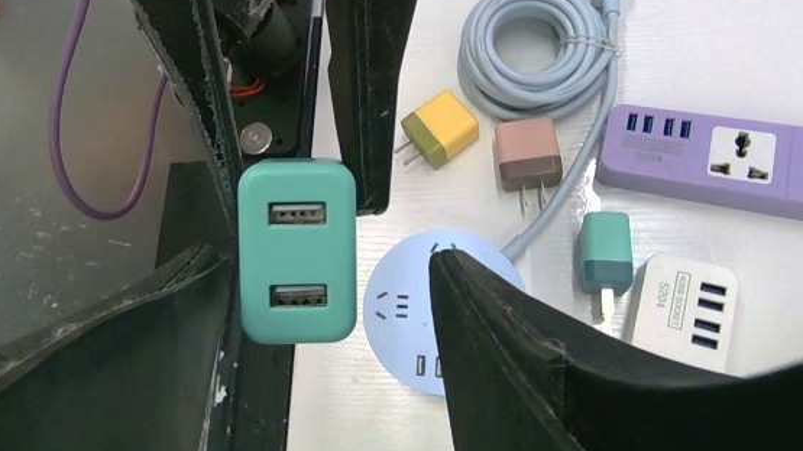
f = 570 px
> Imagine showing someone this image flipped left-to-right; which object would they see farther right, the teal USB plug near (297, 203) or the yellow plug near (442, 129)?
the teal USB plug
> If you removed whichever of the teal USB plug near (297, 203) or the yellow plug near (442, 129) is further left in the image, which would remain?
the yellow plug
